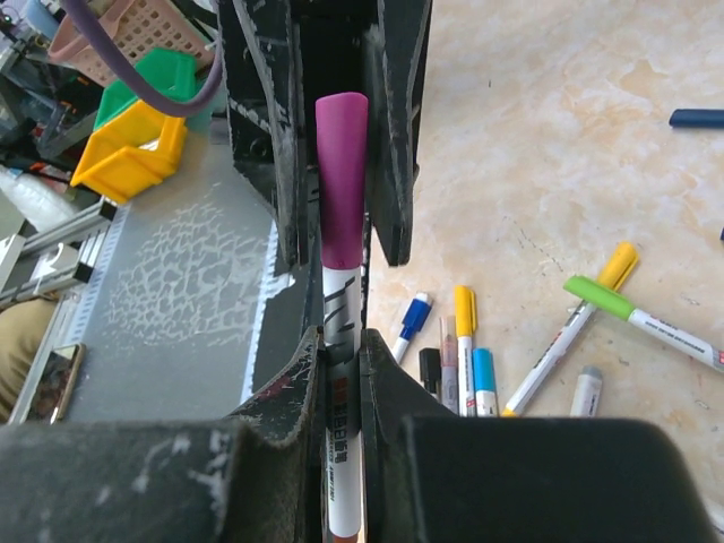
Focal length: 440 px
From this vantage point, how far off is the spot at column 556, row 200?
34.0 centimeters

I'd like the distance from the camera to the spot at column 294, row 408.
8.1 centimeters

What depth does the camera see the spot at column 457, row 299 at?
33.6 centimeters

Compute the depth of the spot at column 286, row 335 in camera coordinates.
42.1 centimeters

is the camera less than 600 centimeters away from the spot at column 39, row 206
yep

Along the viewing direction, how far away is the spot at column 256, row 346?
43.5 centimeters

